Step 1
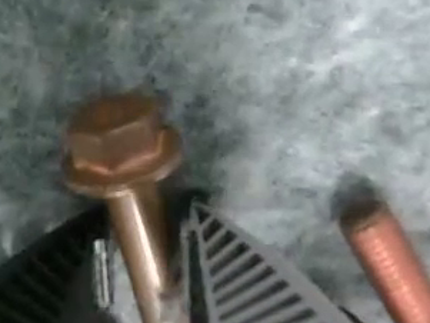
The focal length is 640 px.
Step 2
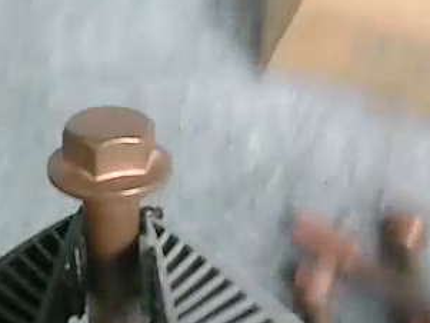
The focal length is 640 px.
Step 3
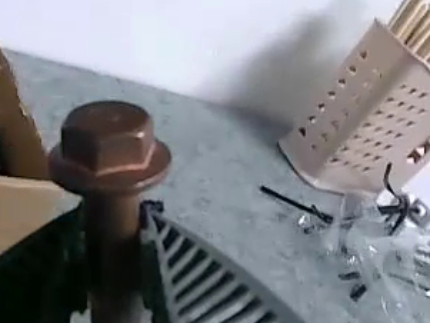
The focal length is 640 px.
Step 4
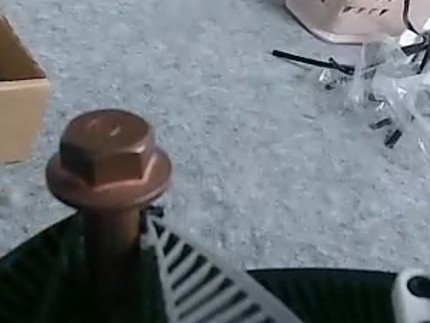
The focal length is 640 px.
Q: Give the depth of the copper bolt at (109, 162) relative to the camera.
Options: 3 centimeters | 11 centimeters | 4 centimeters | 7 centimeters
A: 11 centimeters
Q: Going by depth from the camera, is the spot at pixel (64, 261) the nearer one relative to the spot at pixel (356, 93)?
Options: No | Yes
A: Yes
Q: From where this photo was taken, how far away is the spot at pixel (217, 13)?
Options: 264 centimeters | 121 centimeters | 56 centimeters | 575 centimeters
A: 56 centimeters
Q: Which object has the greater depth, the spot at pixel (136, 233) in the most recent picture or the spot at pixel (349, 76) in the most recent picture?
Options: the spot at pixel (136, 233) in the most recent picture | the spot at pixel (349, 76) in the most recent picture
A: the spot at pixel (349, 76) in the most recent picture
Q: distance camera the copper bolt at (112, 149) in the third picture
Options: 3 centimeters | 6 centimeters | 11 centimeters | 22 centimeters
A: 11 centimeters
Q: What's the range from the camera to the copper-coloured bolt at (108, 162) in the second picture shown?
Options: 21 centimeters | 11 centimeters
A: 11 centimeters
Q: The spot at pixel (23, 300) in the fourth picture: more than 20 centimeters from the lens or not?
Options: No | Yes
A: No
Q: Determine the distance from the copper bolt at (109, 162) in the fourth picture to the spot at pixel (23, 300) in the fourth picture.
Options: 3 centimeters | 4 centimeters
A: 3 centimeters
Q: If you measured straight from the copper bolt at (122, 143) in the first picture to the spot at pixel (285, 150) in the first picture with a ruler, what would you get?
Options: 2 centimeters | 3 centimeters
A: 3 centimeters
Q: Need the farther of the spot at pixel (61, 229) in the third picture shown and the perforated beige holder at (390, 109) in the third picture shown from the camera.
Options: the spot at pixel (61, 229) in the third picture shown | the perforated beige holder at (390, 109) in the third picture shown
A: the perforated beige holder at (390, 109) in the third picture shown
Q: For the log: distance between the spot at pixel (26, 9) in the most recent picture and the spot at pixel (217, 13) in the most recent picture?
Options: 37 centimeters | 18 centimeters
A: 18 centimeters
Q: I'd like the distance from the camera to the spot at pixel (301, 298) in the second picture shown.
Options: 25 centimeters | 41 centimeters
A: 25 centimeters
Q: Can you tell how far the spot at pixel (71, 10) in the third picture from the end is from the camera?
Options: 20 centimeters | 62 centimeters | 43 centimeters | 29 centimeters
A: 29 centimeters
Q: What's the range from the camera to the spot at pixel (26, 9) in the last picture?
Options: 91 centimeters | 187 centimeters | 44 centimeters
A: 44 centimeters
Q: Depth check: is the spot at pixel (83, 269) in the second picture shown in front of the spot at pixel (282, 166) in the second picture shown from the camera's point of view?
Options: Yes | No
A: Yes
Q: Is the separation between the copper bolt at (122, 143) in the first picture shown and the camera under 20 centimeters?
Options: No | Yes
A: Yes
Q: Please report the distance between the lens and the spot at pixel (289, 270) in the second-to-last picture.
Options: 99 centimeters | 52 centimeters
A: 52 centimeters
